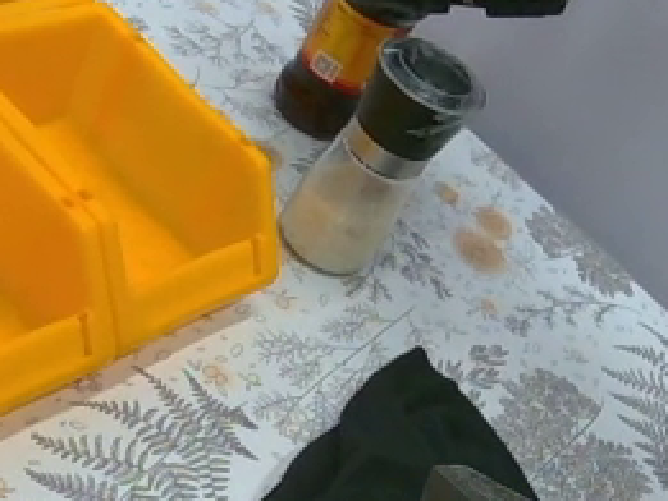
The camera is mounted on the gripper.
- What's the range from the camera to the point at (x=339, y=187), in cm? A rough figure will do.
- 59cm
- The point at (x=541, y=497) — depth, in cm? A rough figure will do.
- 57cm
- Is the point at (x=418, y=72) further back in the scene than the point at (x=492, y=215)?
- No
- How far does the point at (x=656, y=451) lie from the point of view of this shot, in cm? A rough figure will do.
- 65cm
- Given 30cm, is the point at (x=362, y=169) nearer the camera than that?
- No
